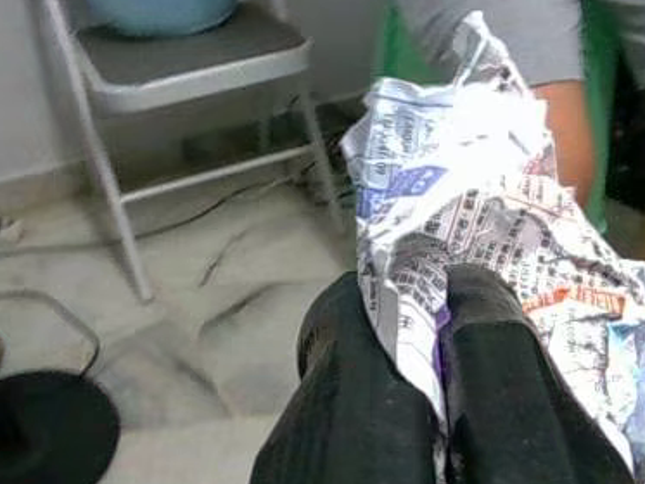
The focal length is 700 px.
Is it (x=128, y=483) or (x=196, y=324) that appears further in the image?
(x=196, y=324)

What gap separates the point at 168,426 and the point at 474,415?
3.396ft

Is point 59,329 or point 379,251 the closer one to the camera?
point 379,251

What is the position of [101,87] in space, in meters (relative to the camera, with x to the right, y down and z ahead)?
(-0.334, -0.233, 1.084)

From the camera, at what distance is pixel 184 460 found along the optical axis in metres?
0.989

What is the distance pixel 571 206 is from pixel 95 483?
979mm

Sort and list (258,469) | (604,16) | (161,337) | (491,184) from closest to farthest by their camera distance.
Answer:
(258,469), (491,184), (604,16), (161,337)

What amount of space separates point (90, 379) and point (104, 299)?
197 millimetres

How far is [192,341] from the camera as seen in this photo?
1.165 metres

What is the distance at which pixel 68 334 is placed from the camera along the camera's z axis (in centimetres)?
119.7

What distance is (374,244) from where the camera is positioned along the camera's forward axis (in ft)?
0.253

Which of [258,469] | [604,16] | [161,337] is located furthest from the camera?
[161,337]

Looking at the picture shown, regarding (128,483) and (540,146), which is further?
(128,483)

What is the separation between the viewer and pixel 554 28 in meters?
0.726

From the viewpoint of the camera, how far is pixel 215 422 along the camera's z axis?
1038mm

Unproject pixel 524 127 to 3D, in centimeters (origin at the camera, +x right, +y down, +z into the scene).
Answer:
(3.0, -1.7, 10.5)

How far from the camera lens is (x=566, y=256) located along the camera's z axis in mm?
115

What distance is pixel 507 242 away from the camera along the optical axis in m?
0.107

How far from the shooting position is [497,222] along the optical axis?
102mm

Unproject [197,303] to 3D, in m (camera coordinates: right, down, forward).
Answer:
(-0.215, 0.108, 1.235)

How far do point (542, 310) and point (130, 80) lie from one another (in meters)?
1.074
